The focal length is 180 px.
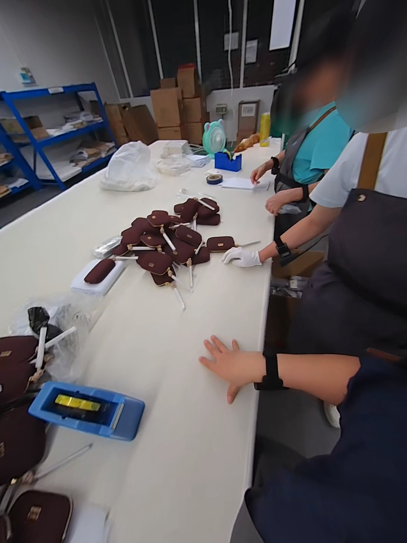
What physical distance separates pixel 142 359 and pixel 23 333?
0.396 m

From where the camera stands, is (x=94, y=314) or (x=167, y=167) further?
(x=167, y=167)

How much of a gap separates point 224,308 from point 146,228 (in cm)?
52.5

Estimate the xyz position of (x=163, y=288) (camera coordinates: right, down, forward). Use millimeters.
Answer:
(-143, 62, 666)

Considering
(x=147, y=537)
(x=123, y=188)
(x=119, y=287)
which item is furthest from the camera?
(x=123, y=188)

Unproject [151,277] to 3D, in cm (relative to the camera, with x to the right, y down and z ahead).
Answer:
(-19.8, 2.4, 70.2)

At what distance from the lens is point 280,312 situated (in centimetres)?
99.4

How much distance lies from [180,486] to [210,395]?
16.1cm

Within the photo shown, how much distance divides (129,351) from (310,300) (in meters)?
0.597

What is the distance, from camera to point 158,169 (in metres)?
1.453

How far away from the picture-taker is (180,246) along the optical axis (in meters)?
0.730

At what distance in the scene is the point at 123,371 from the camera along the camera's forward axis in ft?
1.615

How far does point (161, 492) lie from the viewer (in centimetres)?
35.3

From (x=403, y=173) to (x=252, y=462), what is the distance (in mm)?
609

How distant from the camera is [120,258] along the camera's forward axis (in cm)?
76.3

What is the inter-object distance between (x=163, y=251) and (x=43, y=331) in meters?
0.425

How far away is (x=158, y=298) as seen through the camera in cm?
64.2

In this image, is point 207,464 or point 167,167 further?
point 167,167

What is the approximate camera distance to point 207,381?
1.544 feet

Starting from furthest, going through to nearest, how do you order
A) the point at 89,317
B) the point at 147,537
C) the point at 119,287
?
the point at 119,287
the point at 89,317
the point at 147,537

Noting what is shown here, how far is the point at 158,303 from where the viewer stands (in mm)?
626

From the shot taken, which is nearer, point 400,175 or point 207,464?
point 400,175

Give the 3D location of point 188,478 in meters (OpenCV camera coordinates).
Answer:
(-0.029, 0.410, 0.366)
